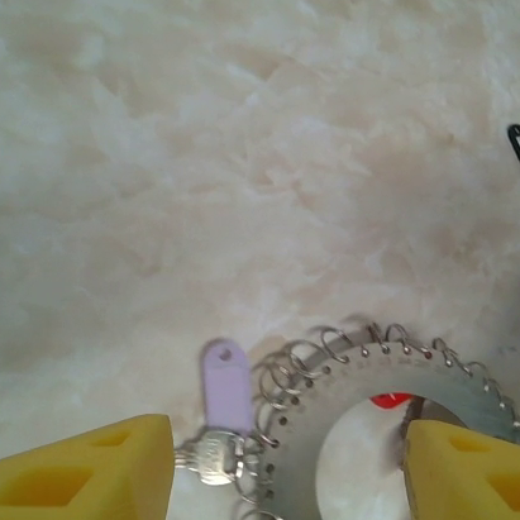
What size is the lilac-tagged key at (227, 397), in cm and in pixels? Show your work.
Physical size ≈ 4.4 cm
Edge pixels: (224, 339), (230, 430)
Apparent size = √((230 − 224)² + (430 − 339)²) = 91 px
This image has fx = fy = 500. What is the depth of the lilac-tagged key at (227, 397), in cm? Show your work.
Distance = focal length × physical size ÷ apparent size = 500 × 4.4 ÷ 91 = 24.2 cm
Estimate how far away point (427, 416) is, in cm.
27.8
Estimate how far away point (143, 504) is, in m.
0.078
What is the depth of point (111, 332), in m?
0.238
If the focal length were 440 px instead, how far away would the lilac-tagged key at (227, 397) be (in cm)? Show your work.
Distance = focal length × physical size ÷ apparent size = 440 × 4.4 ÷ 91 = 21.3 cm
